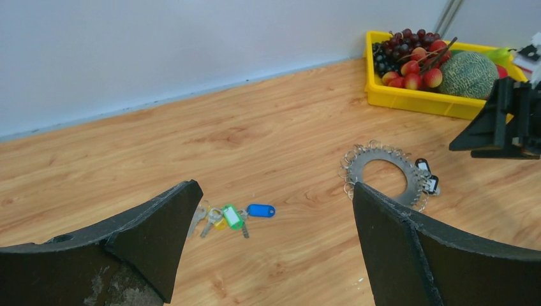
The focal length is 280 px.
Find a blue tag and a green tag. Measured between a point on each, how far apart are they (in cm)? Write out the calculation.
Blue tag: at (263, 210), depth ≈ 46.8 cm
Green tag: at (231, 216), depth ≈ 45.9 cm
Gap across the image ≈ 5.3 cm
Depth gap = 46.8 - 45.9 = 0.9 cm
Distance = √(gap across the image² + depth gap²) = √(5.3² + 0.9²) = 5.4 cm
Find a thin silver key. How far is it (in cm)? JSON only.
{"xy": [215, 213], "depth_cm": 46.2}
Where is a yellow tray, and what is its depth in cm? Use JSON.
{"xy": [420, 101], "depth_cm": 61.0}
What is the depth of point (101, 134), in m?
0.560
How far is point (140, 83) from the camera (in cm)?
59.6
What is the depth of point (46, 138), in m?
0.546
